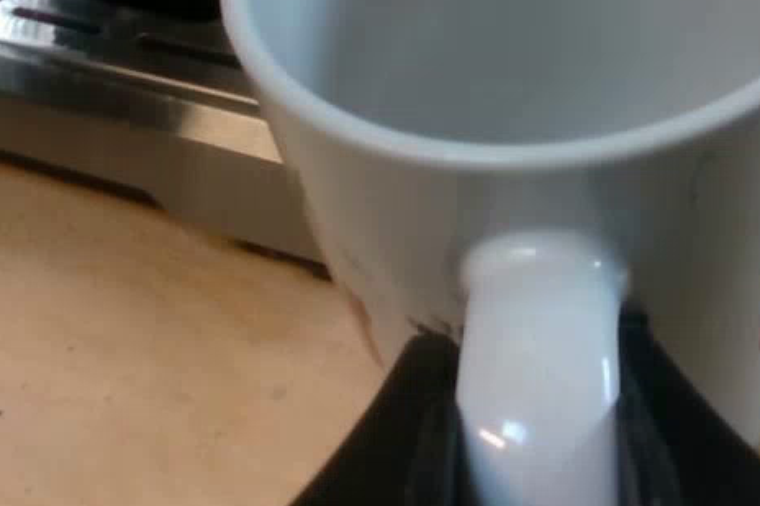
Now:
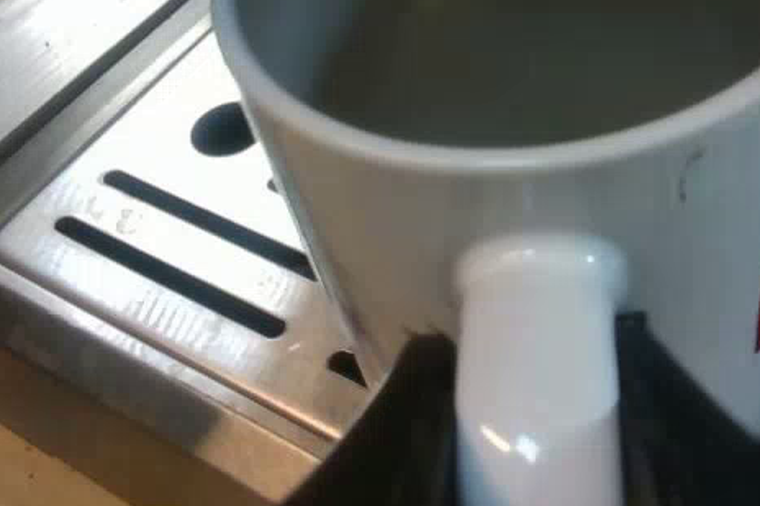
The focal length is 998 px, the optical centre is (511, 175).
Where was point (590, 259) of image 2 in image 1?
moved
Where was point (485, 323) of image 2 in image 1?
moved
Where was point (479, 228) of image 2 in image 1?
moved
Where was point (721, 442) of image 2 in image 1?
on the gripper
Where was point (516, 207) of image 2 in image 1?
moved
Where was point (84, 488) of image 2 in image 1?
out of view
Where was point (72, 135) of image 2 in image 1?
out of view
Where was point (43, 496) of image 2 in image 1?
out of view
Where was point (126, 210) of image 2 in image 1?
out of view
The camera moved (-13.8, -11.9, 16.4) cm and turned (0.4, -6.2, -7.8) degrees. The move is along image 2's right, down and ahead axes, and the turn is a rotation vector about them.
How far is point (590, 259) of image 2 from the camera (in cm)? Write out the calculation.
Same point in image 1: it moved, so can't triangulate
Depth ≈ 11.0 cm
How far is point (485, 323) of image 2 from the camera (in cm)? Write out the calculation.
Same point in image 1: it moved, so can't triangulate
Depth ≈ 10.3 cm
